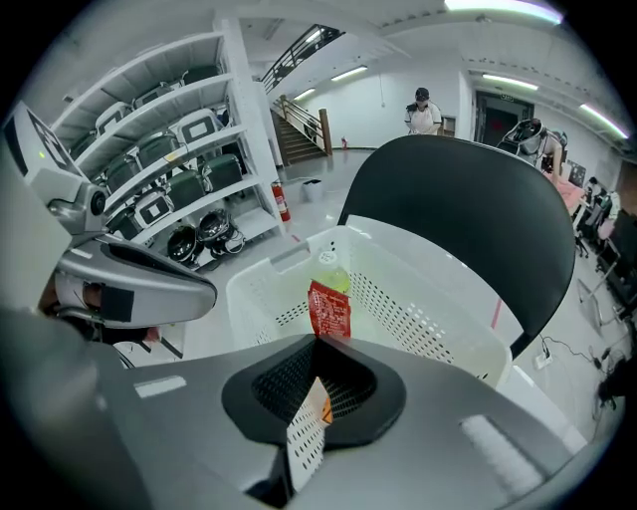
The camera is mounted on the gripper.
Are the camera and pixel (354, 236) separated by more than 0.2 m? yes
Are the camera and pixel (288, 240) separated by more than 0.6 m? yes
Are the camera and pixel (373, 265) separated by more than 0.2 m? yes
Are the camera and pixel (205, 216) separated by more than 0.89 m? yes
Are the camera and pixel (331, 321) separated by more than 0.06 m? yes
